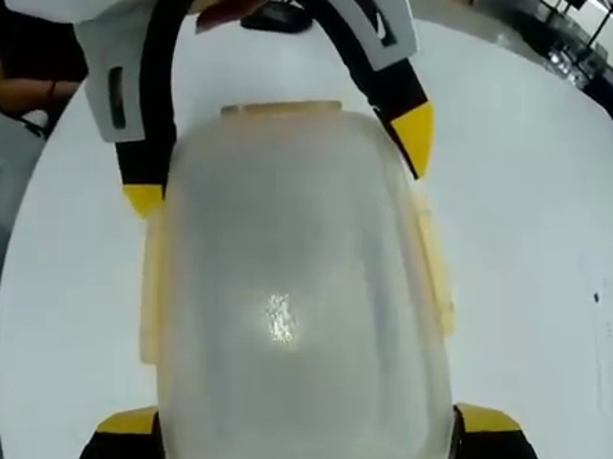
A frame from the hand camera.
dist the surface at (548, 277) to the surface at (133, 229) (cm): 33.7
point-to-point distance the surface at (410, 91)–the surface at (119, 211) (cm): 20.6
farther of the surface at (307, 94) and the surface at (119, 211): surface at (307, 94)
spatial distance the surface at (307, 94) to the surface at (182, 42) (cm): 21.9
the surface at (488, 214) depth value (cm): 20.9
camera-to-surface at (410, 91) distance (cm): 10.2
